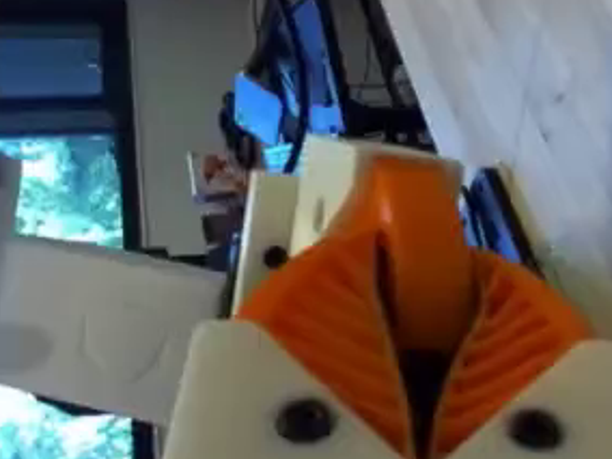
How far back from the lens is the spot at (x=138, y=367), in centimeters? approx. 29.0 cm
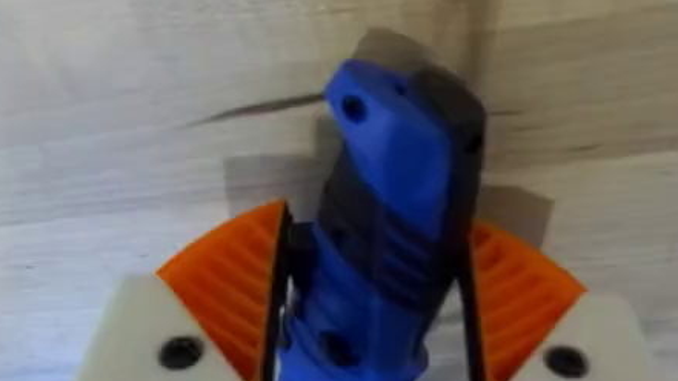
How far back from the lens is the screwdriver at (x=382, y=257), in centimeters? approx. 16.4 cm
